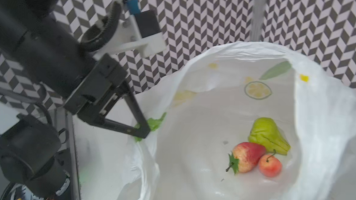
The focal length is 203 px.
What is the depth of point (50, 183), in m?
0.373
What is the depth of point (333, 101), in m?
0.177
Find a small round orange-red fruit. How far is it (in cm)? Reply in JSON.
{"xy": [269, 165], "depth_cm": 37.8}
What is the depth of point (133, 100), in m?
0.245
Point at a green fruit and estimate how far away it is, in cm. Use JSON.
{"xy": [268, 135], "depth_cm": 40.8}
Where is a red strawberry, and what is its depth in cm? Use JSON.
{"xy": [247, 158], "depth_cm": 37.6}
